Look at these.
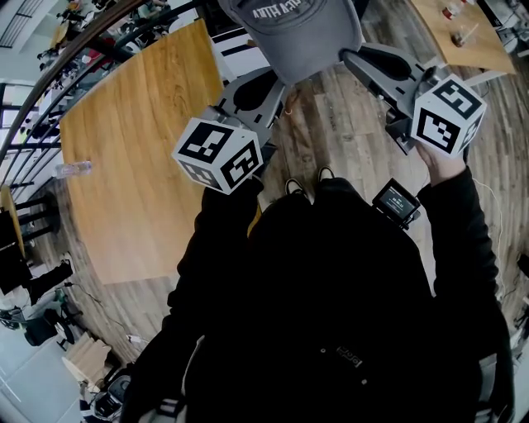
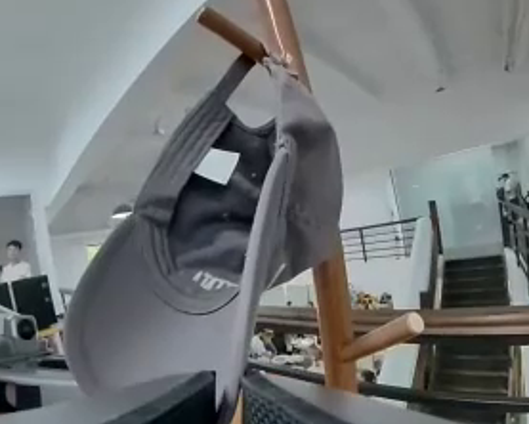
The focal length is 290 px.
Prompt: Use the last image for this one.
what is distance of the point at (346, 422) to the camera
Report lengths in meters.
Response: About 0.063 metres.

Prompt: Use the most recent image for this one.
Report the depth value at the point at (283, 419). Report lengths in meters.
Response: About 0.070 metres.

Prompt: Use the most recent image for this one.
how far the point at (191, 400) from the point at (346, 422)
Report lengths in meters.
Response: About 0.046 metres.

